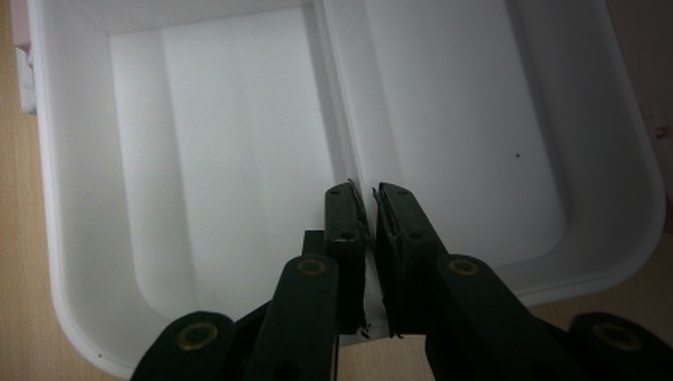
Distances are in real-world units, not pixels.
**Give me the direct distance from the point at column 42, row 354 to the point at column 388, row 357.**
20.5 cm

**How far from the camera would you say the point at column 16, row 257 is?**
21.1 cm

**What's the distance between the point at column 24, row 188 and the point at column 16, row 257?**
4.3 cm

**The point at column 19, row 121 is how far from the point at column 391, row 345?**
27.5 cm

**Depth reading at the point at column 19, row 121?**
22.1 cm

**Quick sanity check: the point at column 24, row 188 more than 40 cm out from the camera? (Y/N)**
N

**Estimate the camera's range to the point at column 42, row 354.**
20.3 cm

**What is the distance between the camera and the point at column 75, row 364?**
20.2 cm

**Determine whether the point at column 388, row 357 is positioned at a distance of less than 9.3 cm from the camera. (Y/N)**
N

